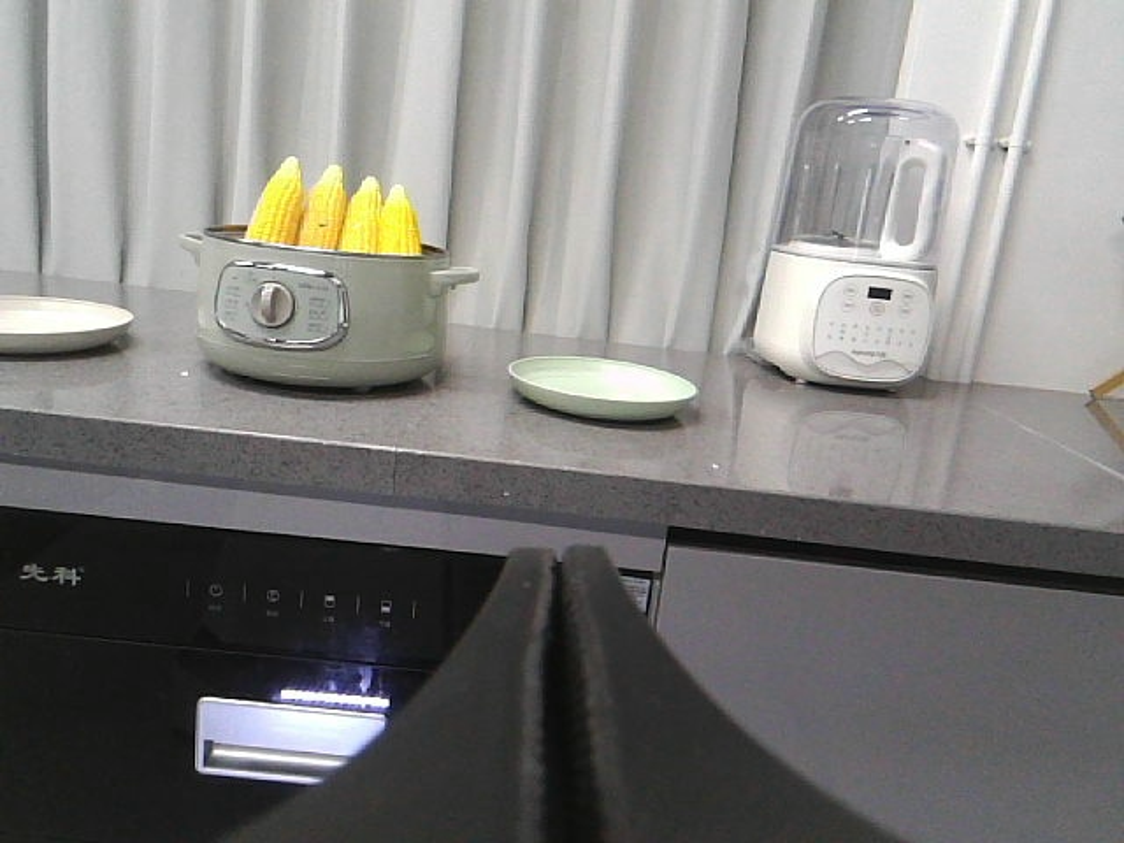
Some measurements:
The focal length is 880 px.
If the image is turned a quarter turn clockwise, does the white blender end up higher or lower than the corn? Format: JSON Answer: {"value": "lower"}
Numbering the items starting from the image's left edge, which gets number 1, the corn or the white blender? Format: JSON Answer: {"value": "the corn"}
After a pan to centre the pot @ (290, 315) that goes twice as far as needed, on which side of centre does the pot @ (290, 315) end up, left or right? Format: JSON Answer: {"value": "right"}
